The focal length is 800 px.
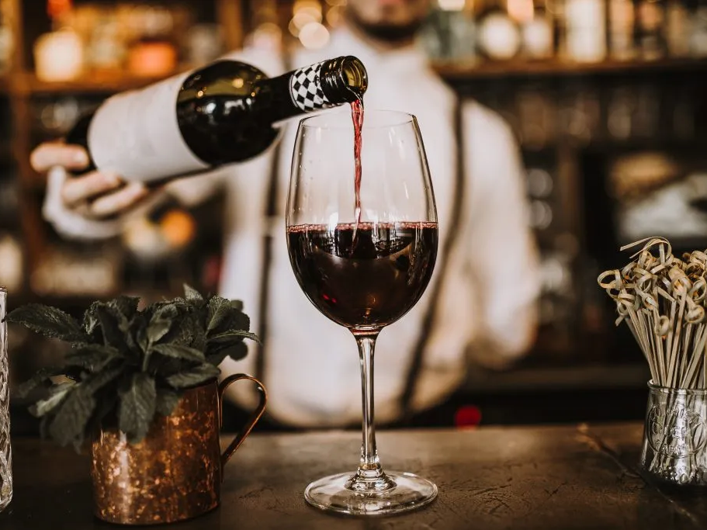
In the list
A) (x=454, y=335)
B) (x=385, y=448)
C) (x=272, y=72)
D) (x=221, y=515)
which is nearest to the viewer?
(x=221, y=515)

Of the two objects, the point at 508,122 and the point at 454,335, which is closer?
the point at 454,335

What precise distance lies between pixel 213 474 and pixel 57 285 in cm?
247

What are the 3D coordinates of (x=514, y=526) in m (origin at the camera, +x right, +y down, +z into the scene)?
(0.13, 0.21, 0.64)

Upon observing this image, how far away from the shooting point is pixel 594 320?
2.85 m

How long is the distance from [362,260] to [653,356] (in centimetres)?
27

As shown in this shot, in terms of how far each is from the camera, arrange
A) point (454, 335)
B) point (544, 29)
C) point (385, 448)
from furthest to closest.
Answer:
point (544, 29) → point (454, 335) → point (385, 448)

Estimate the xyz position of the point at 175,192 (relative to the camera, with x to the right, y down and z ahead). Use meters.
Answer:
(-0.43, -0.17, 1.93)

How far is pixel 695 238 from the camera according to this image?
279 cm

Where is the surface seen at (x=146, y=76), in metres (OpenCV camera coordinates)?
(-0.74, -0.67, 2.84)

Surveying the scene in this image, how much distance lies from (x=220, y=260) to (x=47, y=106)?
2.86ft

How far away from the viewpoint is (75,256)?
9.89 feet

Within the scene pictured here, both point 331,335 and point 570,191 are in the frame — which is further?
point 570,191

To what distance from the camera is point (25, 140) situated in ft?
9.46

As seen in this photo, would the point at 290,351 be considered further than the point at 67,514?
Yes

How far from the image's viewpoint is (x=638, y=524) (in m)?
0.64

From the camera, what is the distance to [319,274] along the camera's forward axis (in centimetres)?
73

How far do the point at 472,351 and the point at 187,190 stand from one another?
944 mm

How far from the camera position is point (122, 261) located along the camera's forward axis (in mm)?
3031

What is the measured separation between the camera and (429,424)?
2417 millimetres

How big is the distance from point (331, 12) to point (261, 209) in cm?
110

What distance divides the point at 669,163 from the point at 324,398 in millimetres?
1623

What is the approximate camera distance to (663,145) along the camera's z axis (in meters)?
2.91
